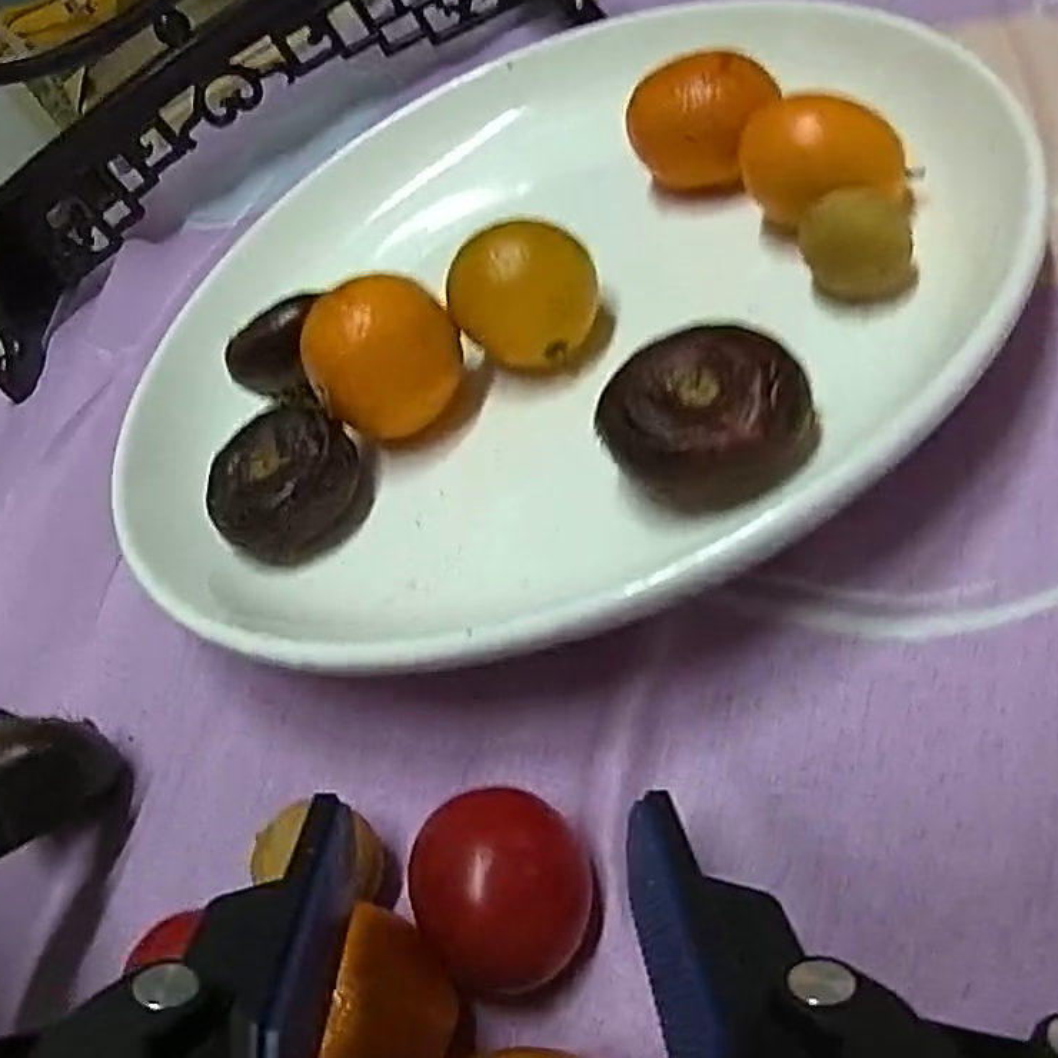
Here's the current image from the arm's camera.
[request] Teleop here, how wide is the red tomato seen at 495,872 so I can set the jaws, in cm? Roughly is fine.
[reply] 3 cm
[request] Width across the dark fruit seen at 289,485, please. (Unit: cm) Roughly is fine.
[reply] 4 cm
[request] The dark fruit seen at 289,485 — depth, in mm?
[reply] 199 mm
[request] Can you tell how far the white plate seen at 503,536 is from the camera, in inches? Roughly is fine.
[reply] 7 in
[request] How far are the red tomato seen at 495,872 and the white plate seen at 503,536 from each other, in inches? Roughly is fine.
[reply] 3 in
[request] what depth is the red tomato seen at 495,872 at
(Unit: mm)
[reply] 125 mm
